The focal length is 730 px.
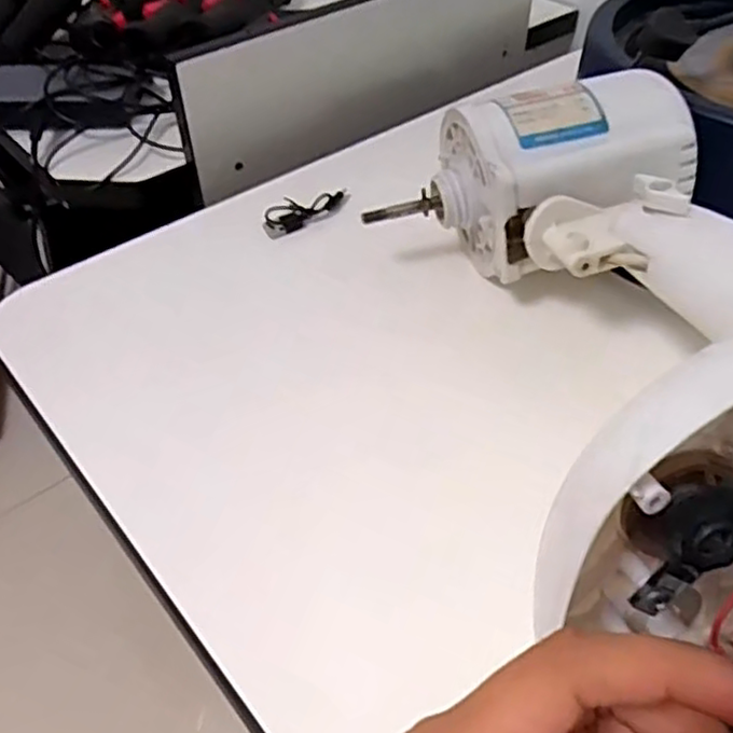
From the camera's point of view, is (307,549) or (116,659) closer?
(307,549)

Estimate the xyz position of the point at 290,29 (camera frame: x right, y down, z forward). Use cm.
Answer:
(-6.1, -27.2, 58.5)

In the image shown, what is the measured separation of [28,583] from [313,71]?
1.008 m

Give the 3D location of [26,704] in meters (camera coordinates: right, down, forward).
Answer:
(-0.573, 0.570, 1.222)

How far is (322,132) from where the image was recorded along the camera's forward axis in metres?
0.657

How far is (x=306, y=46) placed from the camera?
0.599 m

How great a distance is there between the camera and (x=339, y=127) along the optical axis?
2.186 feet

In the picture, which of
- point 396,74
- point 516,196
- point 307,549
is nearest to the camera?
point 516,196

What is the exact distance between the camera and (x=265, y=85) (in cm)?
58.9

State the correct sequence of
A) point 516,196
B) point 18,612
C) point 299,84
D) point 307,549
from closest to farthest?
point 516,196
point 307,549
point 299,84
point 18,612

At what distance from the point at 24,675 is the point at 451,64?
116.9 centimetres

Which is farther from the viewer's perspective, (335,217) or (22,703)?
(22,703)

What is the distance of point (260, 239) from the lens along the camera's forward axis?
501mm

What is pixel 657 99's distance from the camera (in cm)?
41.0

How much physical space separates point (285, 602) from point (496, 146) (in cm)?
32.4

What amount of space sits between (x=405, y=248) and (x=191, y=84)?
206 mm

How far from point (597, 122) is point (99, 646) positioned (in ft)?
4.011

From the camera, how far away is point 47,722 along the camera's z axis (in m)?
1.234

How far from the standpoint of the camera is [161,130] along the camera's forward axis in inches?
24.28

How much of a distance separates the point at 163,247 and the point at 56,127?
0.212 m

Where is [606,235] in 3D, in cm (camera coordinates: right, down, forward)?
(12.6, -6.9, 38.1)

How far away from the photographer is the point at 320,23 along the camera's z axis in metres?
0.599

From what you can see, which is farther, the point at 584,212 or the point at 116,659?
the point at 116,659
